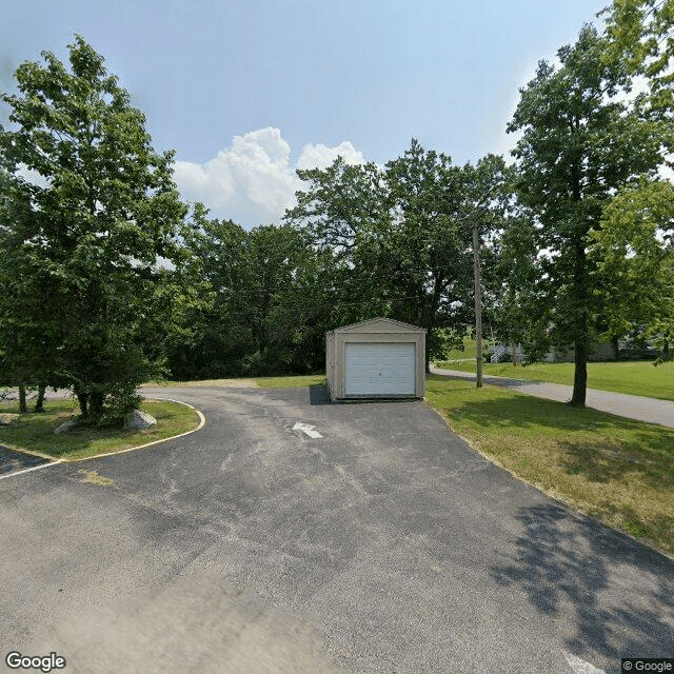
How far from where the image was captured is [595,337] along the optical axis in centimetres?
1438

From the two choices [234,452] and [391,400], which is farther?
[391,400]

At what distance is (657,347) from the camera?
38.2 feet

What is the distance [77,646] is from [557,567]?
5.26 meters

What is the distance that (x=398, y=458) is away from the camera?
857 cm

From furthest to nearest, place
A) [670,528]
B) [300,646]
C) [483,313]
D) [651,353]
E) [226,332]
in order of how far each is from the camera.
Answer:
1. [651,353]
2. [226,332]
3. [483,313]
4. [670,528]
5. [300,646]

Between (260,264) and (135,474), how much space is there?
99.6 ft

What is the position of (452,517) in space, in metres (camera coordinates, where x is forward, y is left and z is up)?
(5.84, -1.81, -2.83)

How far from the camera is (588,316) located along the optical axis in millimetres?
14164

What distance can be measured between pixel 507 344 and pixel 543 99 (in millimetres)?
16438

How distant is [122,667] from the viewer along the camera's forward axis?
312cm

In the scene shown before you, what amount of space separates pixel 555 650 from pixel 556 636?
19 cm

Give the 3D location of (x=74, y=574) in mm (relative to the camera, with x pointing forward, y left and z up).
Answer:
(4324, 3051, -2758)

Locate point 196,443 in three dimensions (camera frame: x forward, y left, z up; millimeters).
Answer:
(9516, 3593, -2732)

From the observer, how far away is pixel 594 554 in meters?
4.98

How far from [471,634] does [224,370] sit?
3490 cm

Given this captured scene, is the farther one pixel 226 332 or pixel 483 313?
pixel 226 332

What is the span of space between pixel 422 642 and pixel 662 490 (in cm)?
653

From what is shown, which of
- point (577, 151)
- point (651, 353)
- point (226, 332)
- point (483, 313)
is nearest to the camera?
point (577, 151)

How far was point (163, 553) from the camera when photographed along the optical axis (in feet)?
15.6

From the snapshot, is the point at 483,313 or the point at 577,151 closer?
the point at 577,151

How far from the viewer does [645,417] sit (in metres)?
13.8

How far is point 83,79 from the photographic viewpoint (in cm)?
1020
